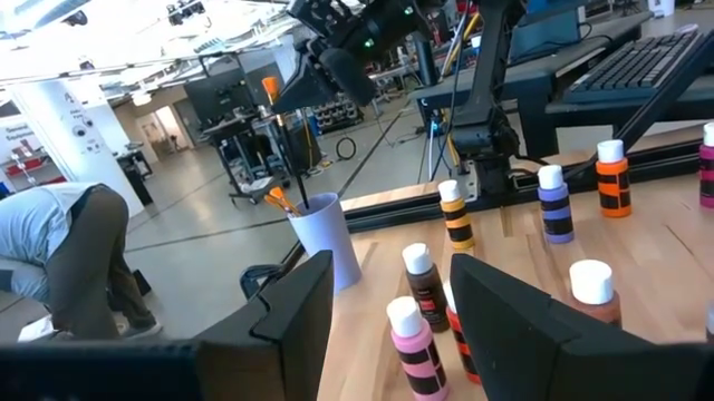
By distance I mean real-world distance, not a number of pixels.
Compute the norm of the vector from point (x=690, y=69) to point (x=181, y=207). Tell me briefly. 18.1 ft or so.
Let me know the depth of point (x=181, y=207). Tell me briefly. That's 16.7 ft.
Compute the norm of the vector from point (x=140, y=185) to point (x=65, y=257). Tell me briefly. Approximately 14.3 ft.
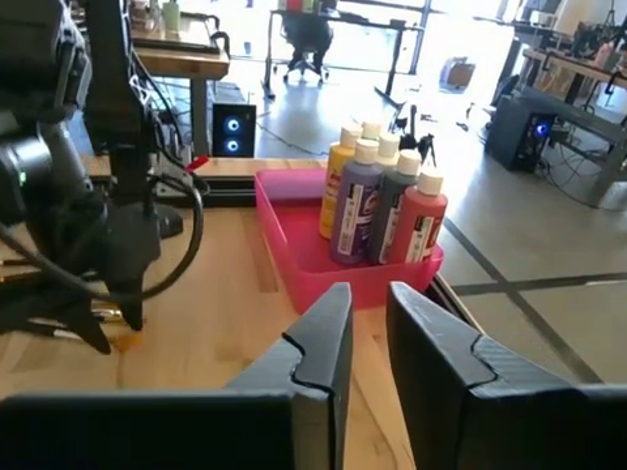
Compute the norm of the vector from point (x=60, y=256) to point (x=584, y=329). Tell me briefly. 6.6 ft or so.
Let me know the depth of point (x=429, y=22). Tell me briefly. That's 13.6 ft.
Compute the norm of the vector from point (x=429, y=22) to point (x=613, y=179). Tell me briefly. Approximately 7.9 ft.
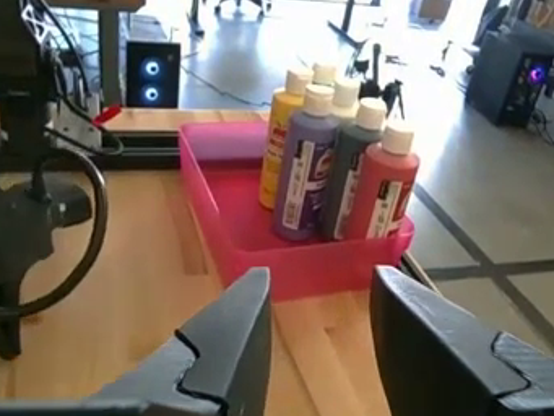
Compute the norm of the vector from point (x=444, y=117) to point (x=476, y=195). Tell me briefly. 3.2 ft or so.
Let me know the depth of point (x=150, y=125). Tell me briefly. That's 2.4 ft.
Compute the norm of the vector from point (x=225, y=312) to point (x=551, y=18). Tell me briefly. Approximately 12.8 ft.
